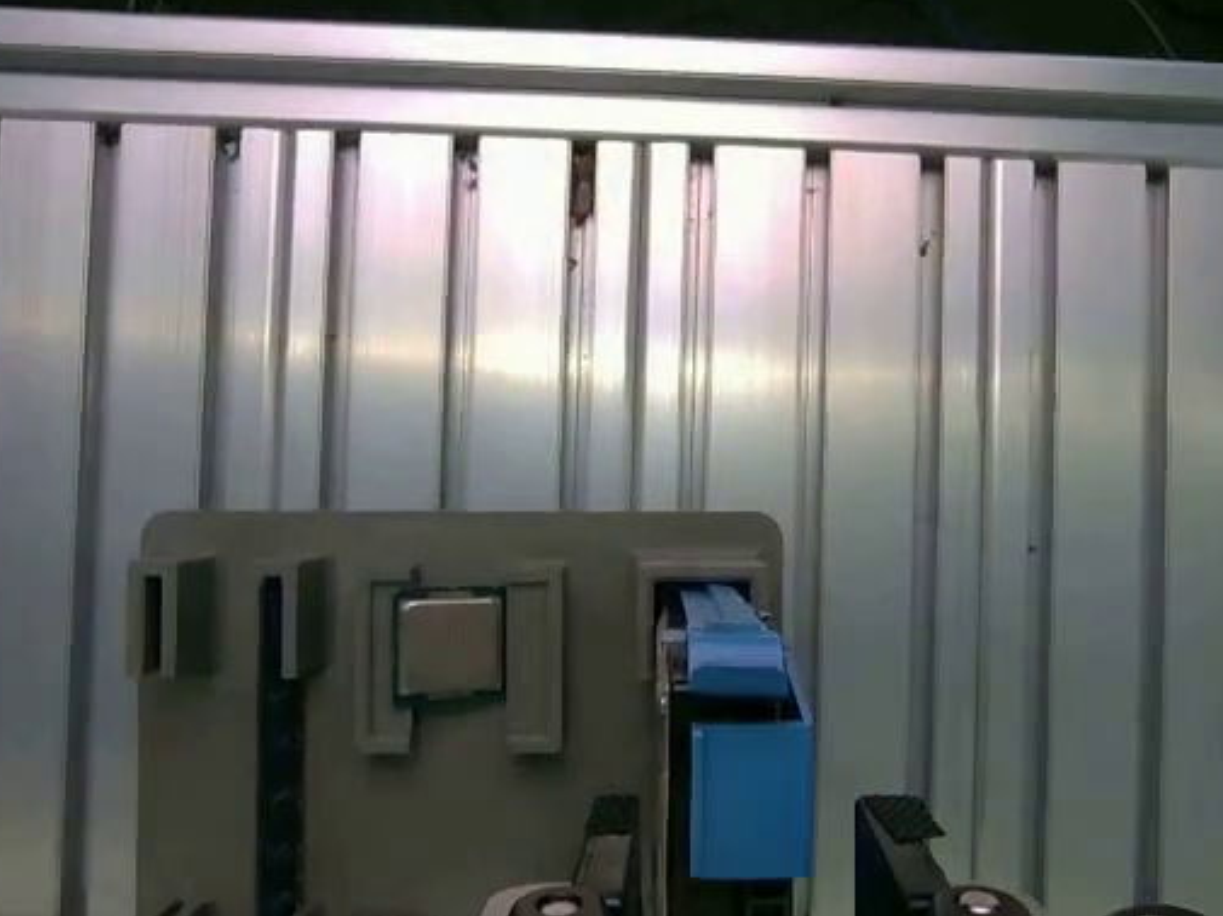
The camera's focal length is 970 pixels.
### For the log: distance between the holder near x=219, y=573 and the small square silver chip near x=444, y=648? Roughly is fine.
Straight line: 8cm.

### Let's figure out how wide the small square silver chip is. Roughly is fine.
Somewhere near 3cm.

### What's the distance from my viewpoint to the holder? Roughly is fine.
It's about 31cm away.

### How far from the camera would you say the small square silver chip is? Roughly is fine.
Approximately 30cm.

